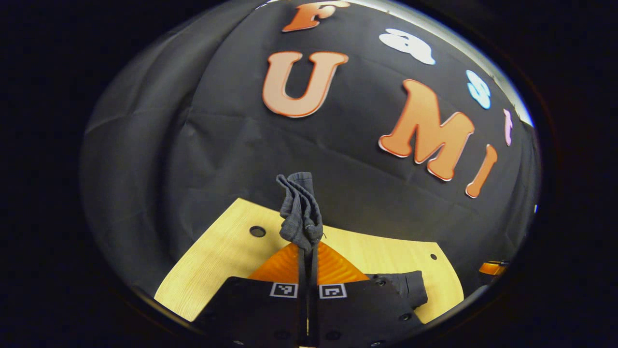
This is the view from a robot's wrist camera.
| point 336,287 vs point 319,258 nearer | point 336,287 |
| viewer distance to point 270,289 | 0.054 m |
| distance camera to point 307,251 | 0.104 m |
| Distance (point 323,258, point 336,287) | 0.041 m |
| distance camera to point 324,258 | 0.097 m |
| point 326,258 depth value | 0.097 m |
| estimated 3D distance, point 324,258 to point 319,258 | 0.004 m |
